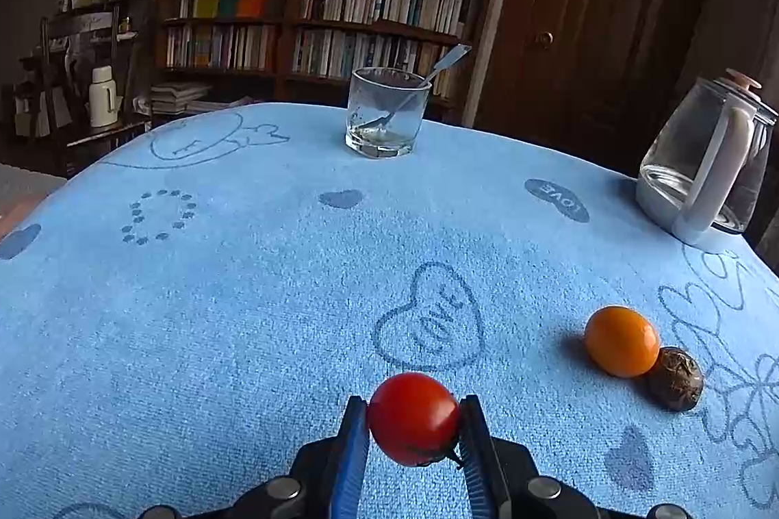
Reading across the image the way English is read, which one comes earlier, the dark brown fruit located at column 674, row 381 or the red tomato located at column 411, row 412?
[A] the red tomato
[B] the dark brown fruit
[A] the red tomato
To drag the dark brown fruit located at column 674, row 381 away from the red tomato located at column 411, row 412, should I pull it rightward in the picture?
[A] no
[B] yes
[B] yes
